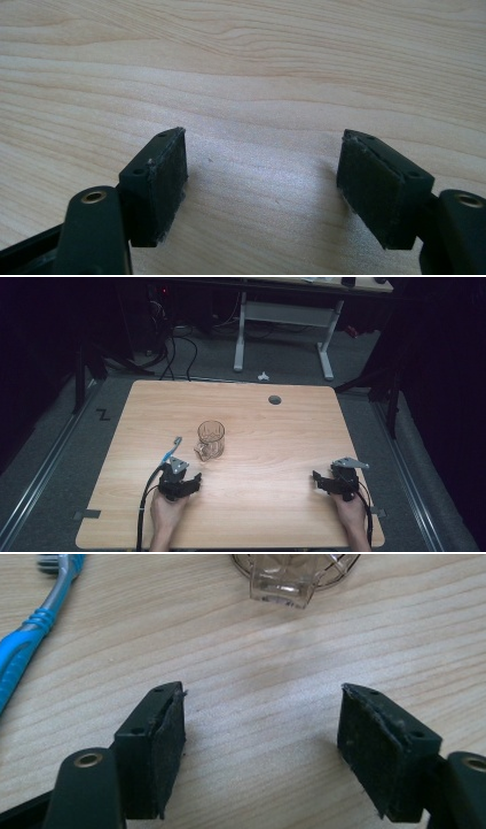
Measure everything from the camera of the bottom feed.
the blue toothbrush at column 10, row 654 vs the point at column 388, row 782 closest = point at column 388, row 782
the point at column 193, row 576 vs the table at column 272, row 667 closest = table at column 272, row 667
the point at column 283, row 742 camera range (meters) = 0.108
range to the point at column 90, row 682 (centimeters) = 11.5
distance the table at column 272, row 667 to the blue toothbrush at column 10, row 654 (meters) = 0.100
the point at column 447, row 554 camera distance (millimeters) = 167
